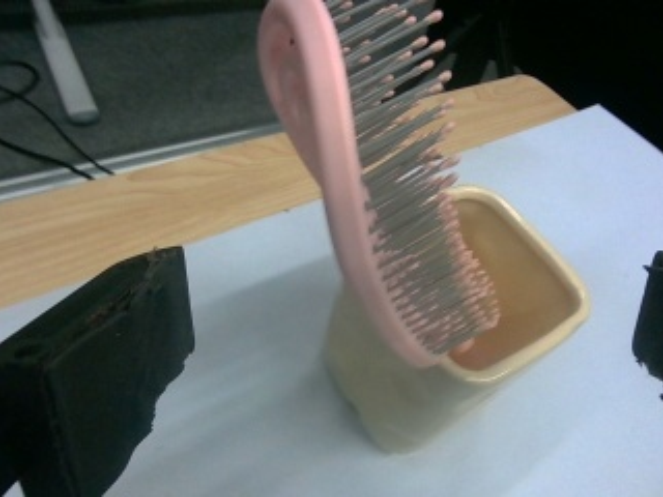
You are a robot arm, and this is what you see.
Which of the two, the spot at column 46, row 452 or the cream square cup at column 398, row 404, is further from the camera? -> the cream square cup at column 398, row 404
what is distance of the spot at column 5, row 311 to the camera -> 10.1 inches
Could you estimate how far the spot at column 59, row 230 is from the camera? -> 12.4 inches
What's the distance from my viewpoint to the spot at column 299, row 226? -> 12.5 inches
